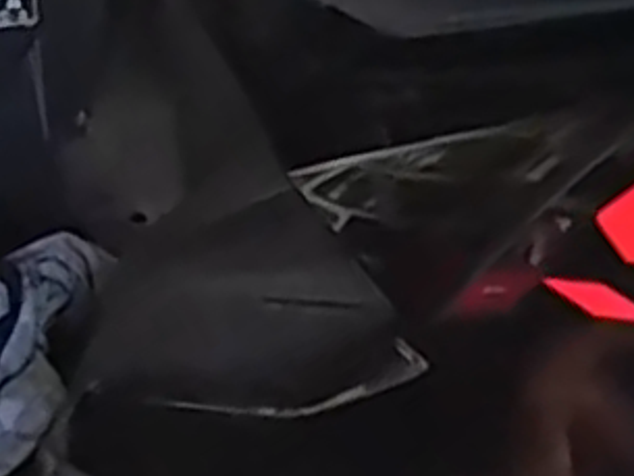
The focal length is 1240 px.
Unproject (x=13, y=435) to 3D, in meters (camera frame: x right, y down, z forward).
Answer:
(-0.155, 0.101, 0.620)

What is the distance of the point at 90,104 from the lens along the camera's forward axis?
3.236ft

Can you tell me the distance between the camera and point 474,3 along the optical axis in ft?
1.275

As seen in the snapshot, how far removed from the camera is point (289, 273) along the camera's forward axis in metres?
0.408

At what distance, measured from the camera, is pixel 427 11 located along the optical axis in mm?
403

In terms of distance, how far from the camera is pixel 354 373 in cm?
38.4

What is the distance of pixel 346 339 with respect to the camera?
0.386m

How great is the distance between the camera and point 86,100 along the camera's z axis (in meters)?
0.980

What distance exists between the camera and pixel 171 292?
49.2 cm

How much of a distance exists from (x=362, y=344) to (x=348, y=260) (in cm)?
2.6

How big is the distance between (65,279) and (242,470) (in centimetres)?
34.1

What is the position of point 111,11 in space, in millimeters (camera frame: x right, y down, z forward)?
(-155, -171, 932)

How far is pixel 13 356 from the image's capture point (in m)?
0.671

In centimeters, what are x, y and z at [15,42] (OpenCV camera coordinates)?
(-20.2, -13.2, 82.1)

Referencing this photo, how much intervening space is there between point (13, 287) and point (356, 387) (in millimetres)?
359
